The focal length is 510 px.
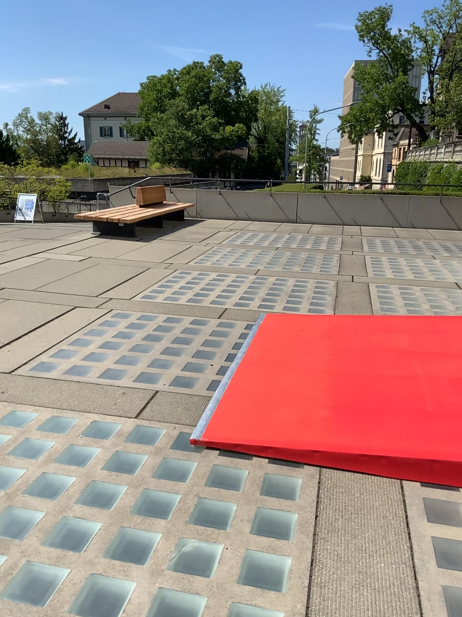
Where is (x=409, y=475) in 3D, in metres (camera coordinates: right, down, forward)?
(0.88, 0.85, 2.51)

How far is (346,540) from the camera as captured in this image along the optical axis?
212cm

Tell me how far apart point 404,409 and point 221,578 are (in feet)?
5.15

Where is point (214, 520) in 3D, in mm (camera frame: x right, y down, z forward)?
(-70, 965, 2256)

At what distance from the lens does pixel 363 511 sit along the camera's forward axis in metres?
2.31

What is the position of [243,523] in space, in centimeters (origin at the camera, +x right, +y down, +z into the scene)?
(6, 96, 223)

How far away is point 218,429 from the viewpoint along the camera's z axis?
116 inches

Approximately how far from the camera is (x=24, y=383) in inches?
140

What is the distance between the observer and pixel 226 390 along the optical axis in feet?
11.2

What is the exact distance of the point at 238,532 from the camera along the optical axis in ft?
7.11

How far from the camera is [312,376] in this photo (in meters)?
3.58

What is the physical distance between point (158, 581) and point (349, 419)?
1.44 metres

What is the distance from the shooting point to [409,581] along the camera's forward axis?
6.31 feet

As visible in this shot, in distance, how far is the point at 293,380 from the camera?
3.52m

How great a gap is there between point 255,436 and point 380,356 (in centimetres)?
146
